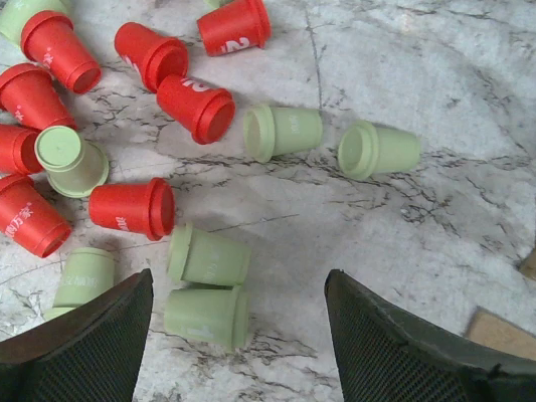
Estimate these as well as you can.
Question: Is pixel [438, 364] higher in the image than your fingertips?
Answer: no

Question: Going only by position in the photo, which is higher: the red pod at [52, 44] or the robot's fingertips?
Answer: the red pod at [52, 44]

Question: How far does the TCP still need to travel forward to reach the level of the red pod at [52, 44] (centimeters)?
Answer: 16cm

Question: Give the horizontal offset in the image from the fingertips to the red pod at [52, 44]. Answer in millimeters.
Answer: left: 111mm

